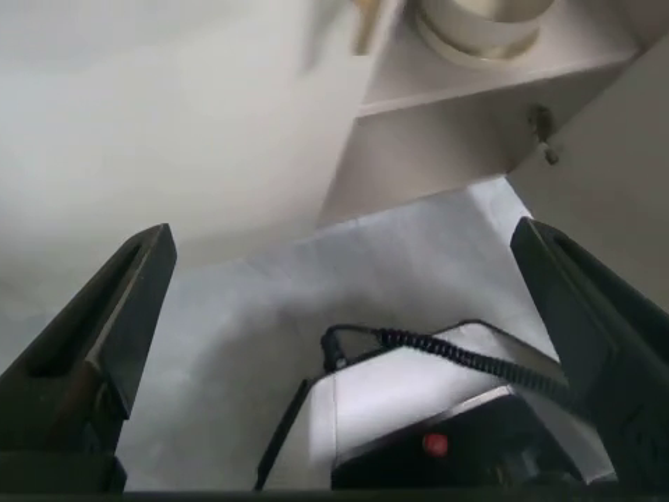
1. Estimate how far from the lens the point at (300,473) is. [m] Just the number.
0.489
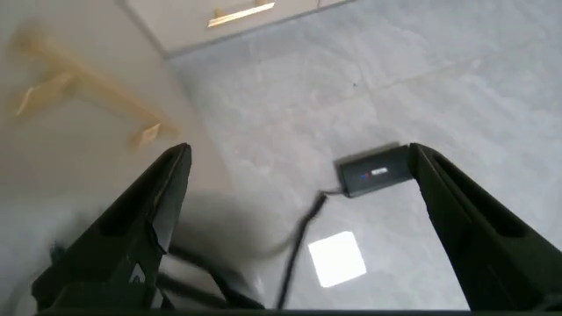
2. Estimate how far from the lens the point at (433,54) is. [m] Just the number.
0.843
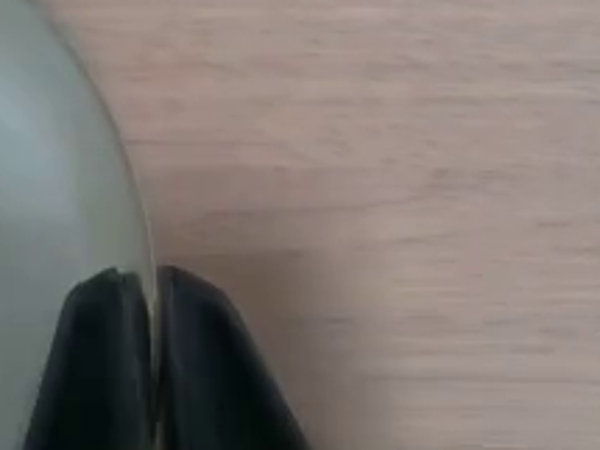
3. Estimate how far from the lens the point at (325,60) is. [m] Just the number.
0.154
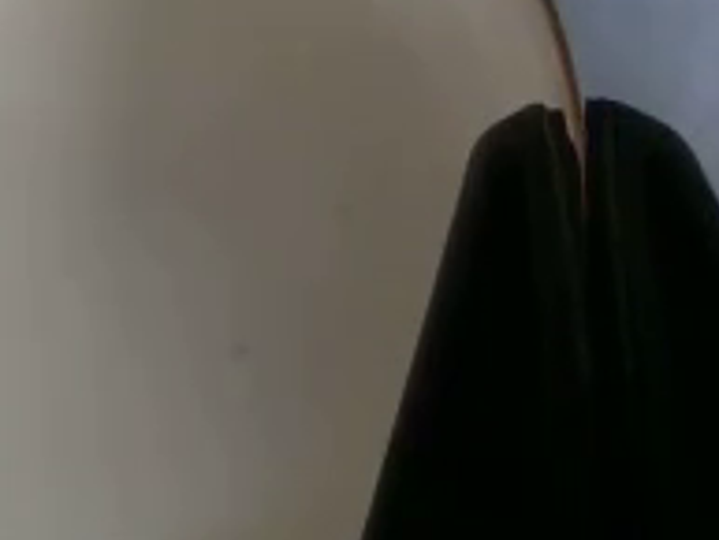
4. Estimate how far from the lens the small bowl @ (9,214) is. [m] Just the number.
0.205
